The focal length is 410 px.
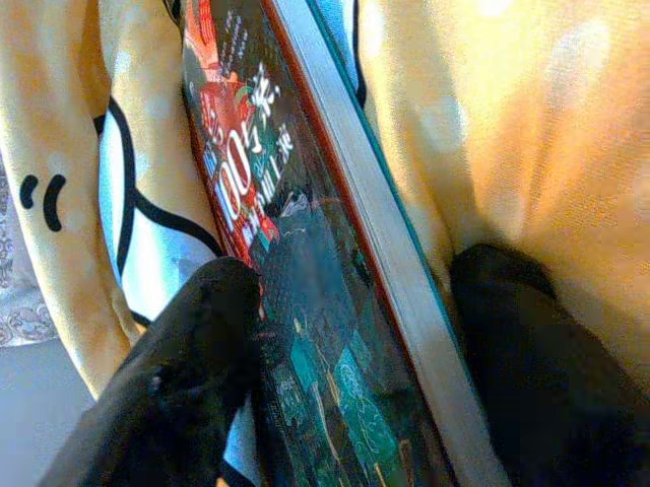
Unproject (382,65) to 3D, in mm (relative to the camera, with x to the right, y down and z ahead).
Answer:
(13, -39, 90)

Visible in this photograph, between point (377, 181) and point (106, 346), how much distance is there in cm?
16.8

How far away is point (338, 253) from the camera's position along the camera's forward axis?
94 mm

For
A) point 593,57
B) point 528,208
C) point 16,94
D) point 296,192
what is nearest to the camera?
point 593,57

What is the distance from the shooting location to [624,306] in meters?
0.07

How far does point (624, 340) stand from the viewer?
0.07 meters

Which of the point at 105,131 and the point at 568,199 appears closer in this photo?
the point at 568,199

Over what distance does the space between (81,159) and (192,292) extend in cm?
14.6

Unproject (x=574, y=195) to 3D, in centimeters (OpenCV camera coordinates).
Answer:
(4.5, -0.8, 7.4)

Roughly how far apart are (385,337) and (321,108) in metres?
0.05

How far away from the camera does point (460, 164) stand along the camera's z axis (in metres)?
0.09

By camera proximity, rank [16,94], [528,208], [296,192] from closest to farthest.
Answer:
1. [528,208]
2. [296,192]
3. [16,94]

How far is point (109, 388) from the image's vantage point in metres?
0.06

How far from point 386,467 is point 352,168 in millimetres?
65

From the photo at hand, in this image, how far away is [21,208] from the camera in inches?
7.02

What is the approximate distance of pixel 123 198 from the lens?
0.17 m

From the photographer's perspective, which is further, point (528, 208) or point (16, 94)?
point (16, 94)

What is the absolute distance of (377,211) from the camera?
0.288 ft

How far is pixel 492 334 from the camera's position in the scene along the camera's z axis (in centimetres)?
7.8

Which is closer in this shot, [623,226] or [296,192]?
[623,226]

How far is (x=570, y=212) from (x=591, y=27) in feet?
0.10

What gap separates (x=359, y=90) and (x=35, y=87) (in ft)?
0.52

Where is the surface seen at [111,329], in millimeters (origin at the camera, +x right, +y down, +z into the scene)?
(-103, 42, 198)
